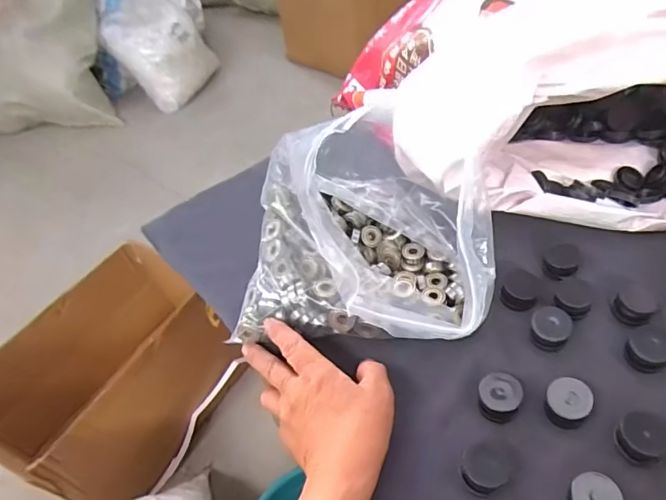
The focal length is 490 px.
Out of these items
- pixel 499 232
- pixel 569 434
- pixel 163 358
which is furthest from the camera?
pixel 163 358

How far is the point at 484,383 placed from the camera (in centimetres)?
36.4

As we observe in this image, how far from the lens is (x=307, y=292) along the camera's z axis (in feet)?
1.37

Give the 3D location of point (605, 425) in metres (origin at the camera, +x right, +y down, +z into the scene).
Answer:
(0.206, 0.132, 0.344)

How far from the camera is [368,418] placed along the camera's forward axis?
337mm

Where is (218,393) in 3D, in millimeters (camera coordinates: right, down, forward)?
(-203, 262, 916)

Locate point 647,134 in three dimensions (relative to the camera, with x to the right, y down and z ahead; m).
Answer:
(0.357, -0.131, 0.526)

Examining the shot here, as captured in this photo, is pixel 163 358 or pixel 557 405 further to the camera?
pixel 163 358

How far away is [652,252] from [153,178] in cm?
139.2

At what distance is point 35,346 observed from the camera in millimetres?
879

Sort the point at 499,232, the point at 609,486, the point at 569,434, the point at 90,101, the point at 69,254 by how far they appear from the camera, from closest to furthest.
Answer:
the point at 609,486, the point at 569,434, the point at 499,232, the point at 69,254, the point at 90,101

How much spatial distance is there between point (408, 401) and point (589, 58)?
311mm

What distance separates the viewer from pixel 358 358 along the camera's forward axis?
40.2 cm

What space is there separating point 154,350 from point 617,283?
66.3cm

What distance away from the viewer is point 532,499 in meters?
0.32

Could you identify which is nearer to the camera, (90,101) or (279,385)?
(279,385)

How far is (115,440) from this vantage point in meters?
0.78

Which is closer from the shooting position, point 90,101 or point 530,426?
point 530,426

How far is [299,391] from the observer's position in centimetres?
36.7

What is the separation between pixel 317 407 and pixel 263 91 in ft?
4.47

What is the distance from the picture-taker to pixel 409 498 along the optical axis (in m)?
0.33

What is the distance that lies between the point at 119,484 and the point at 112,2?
167.9 centimetres

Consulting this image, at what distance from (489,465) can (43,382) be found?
83.9cm
